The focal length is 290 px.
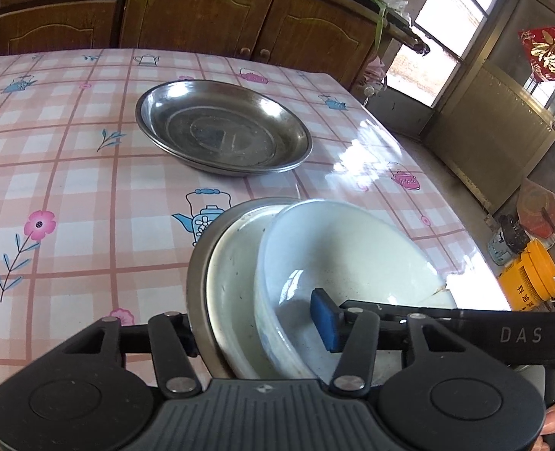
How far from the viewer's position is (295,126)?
14.22 inches

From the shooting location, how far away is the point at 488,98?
1.577 m

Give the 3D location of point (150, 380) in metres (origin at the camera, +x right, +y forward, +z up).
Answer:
(-0.078, 0.145, -0.096)

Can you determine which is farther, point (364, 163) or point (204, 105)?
point (364, 163)

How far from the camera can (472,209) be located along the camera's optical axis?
1755mm

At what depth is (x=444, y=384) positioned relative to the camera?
0.052 metres

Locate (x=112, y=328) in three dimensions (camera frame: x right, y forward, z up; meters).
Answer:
(-0.055, 0.079, -0.034)

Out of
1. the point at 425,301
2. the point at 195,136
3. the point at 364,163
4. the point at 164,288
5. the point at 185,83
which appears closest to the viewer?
the point at 425,301

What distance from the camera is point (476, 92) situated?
64.66 inches

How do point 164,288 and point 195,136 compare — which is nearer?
point 164,288

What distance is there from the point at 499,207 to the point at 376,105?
49.47 inches

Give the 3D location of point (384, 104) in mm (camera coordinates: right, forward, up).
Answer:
(770, 1815, 870)

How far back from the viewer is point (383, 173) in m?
0.427

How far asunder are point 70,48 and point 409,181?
0.857m

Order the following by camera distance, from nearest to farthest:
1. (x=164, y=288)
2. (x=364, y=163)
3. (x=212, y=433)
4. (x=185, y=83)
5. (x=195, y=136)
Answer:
(x=212, y=433) < (x=164, y=288) < (x=195, y=136) < (x=185, y=83) < (x=364, y=163)

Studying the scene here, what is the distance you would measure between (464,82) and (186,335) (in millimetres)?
2513

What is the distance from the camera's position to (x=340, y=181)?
0.361m

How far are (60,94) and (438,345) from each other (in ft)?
1.540

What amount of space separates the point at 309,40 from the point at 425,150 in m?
1.775

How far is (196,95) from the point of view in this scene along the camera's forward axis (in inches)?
13.72

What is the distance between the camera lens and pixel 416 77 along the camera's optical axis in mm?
1735

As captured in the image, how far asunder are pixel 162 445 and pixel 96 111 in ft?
1.219

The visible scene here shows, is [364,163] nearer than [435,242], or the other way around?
[435,242]
